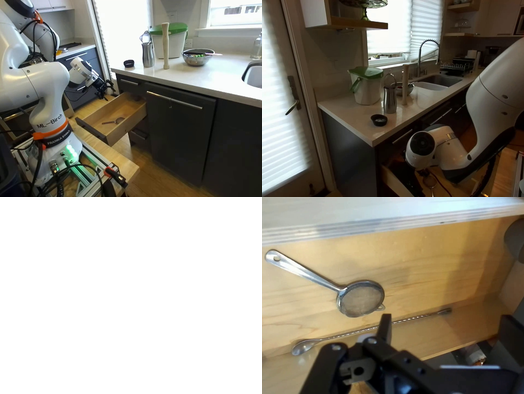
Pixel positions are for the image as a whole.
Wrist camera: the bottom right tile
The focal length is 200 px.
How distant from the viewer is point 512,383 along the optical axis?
74 millimetres

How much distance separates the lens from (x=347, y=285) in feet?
0.993

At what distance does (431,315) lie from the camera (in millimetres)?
421

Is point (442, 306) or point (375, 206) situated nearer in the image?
point (375, 206)

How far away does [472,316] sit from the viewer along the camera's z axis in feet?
1.370

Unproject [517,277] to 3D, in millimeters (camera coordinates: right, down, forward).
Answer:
(254, -38, 392)

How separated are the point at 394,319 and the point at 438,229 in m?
0.190

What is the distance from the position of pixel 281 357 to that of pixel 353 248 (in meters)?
0.234

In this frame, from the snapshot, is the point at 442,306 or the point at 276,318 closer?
the point at 276,318

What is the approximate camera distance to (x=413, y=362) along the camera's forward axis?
88mm

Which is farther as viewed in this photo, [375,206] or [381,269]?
[381,269]

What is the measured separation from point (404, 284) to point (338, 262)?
11.5 cm

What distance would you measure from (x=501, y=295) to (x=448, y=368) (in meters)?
0.427

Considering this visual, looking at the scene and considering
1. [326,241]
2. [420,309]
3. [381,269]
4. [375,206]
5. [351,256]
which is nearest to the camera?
[375,206]

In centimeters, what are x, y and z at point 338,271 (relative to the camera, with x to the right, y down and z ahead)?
(-7.5, -3.3, 28.2)

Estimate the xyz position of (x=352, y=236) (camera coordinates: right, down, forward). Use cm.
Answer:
(-5.1, -7.3, 25.4)

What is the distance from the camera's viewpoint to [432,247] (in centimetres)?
30.3

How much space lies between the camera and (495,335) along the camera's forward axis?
39.1 centimetres

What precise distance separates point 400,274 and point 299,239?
0.617 ft

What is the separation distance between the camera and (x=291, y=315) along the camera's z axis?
30.8cm

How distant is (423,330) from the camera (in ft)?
1.289

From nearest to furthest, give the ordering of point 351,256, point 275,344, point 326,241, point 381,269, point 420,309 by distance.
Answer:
point 326,241
point 351,256
point 381,269
point 275,344
point 420,309

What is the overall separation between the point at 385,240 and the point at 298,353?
0.800ft
